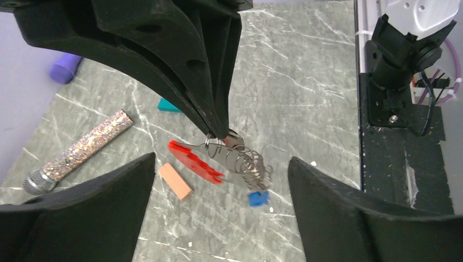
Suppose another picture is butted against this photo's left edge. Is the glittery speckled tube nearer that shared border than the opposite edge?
Yes.

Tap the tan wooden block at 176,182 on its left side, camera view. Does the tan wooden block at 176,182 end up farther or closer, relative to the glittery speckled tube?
Farther.

